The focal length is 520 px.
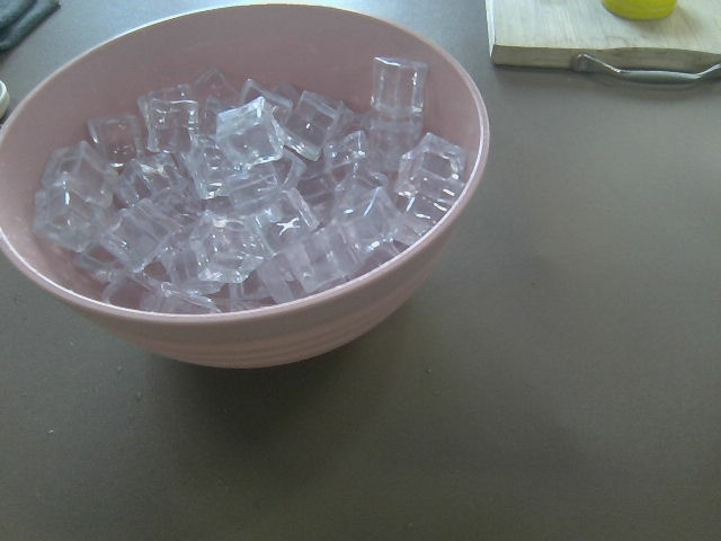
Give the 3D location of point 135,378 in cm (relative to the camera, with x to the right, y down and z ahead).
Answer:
(-10.8, 5.0, 25.0)

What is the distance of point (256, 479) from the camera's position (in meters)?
0.22

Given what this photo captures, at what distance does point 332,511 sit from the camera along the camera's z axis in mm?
213

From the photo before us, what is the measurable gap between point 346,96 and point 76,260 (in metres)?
0.15

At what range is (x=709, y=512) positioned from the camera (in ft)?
0.69

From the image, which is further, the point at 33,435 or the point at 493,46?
the point at 493,46

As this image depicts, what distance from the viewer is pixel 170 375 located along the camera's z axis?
25.1 cm

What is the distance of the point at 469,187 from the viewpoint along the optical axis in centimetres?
18.6

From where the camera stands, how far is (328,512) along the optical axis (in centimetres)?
21.2

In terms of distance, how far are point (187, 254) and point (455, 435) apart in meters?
0.14

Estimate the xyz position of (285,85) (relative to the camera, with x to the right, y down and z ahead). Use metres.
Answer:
(-0.041, -0.102, 0.283)

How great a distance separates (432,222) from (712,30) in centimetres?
35.0

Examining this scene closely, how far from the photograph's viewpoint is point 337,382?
0.25 meters

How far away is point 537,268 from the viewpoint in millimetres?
286

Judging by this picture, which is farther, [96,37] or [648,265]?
[96,37]

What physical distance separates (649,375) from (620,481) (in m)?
0.06

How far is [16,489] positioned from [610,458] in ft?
0.83

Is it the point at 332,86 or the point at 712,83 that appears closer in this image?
the point at 332,86

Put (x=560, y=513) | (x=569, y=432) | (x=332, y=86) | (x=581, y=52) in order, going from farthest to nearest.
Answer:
(x=581, y=52), (x=332, y=86), (x=569, y=432), (x=560, y=513)

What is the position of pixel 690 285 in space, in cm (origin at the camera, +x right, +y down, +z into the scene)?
(17.4, 0.6, 27.7)

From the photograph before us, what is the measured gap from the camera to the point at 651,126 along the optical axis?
1.174 ft

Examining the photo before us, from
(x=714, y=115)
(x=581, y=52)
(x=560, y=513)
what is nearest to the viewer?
(x=560, y=513)

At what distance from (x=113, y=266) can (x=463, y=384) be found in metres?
0.16
